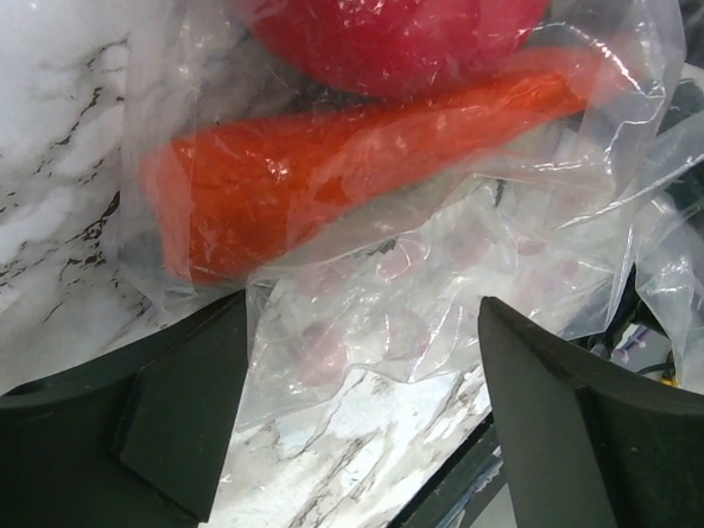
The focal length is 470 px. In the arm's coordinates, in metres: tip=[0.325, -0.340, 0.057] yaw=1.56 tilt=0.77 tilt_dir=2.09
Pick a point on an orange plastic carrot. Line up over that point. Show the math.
Orange plastic carrot: at (243, 190)
Going straight down, the gripper lands at: (310, 268)
Gap right in the image ≈ -0.028 m
Gap up in the image ≈ 0.045 m
Image right, in the arm's axes = (cos(yaw), sin(yaw)) = (cos(1.56), sin(1.56)) = (0.011, 1.000)
Image up, in the arm's axes = (-sin(yaw), cos(yaw)) = (-1.000, 0.011)
Move = gap right × image right + gap up × image up = -0.028 × (0.011, 1.000) + 0.045 × (-1.000, 0.011) = (-0.045, -0.028) m
New position = tip + move = (0.325, -0.340) + (-0.045, -0.028) = (0.280, -0.368) m
Length of the move = √((-0.045)² + (-0.028)²) = 0.053 m
Lined up to begin with (within 0.02 m)? 0.053 ≥ 0.02, so no
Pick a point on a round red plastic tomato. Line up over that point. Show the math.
Round red plastic tomato: at (373, 26)
Going straight down, the gripper lands at: (310, 268)
Gap right in the image ≈ 0.007 m
Gap up in the image ≈ 0.082 m
Image right, in the arm's axes = (cos(yaw), sin(yaw)) = (cos(1.56), sin(1.56)) = (0.011, 1.000)
Image up, in the arm's axes = (-sin(yaw), cos(yaw)) = (-1.000, 0.011)
Move = gap right × image right + gap up × image up = 0.007 × (0.011, 1.000) + 0.082 × (-1.000, 0.011) = (-0.082, 0.008) m
New position = tip + move = (0.325, -0.340) + (-0.082, 0.008) = (0.243, -0.332) m
Length of the move = √((-0.082)² + 0.008²) = 0.082 m
Lined up to begin with (within 0.02 m)? 0.082 ≥ 0.02, so no
